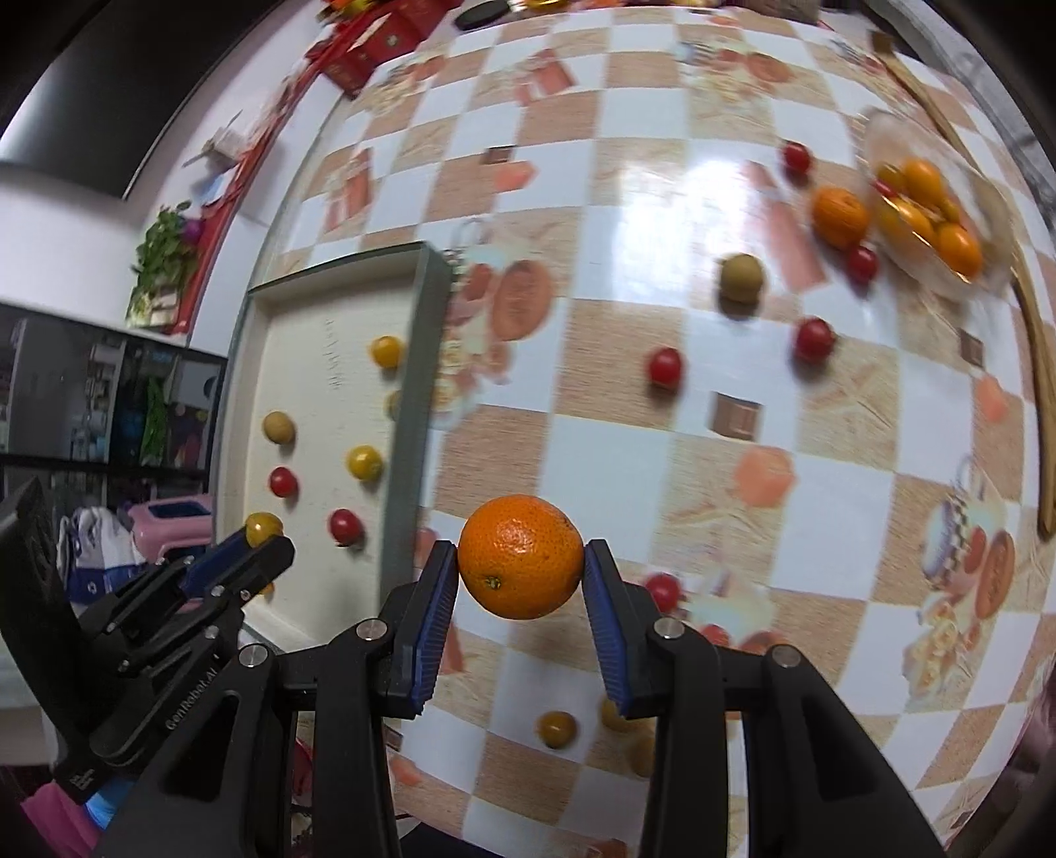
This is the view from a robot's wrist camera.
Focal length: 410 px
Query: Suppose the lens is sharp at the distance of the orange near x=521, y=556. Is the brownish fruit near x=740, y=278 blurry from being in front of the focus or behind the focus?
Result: behind the focus
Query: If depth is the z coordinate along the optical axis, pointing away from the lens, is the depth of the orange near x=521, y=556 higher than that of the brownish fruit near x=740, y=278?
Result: no
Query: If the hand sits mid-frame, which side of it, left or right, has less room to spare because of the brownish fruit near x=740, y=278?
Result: right
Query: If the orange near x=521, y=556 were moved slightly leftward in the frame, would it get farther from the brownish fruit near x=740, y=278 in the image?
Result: yes
